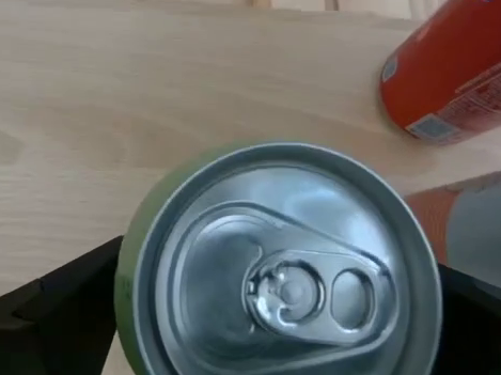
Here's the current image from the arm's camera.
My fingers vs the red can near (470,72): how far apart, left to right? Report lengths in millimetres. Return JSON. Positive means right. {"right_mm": 100}
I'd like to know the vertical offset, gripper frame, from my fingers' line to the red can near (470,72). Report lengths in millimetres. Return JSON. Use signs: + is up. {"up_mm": 51}
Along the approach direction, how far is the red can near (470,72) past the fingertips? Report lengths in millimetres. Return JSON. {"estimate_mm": 61}
